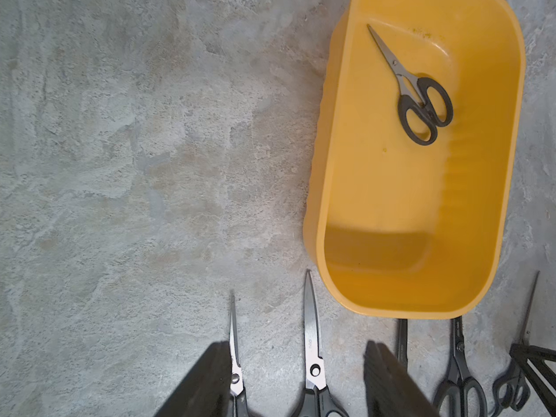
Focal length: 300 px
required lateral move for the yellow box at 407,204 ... right
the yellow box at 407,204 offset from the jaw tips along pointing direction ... 18.2 centimeters
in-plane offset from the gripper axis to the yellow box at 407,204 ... right by 10.1 centimeters and down by 5.8 centimeters
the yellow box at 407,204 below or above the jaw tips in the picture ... above
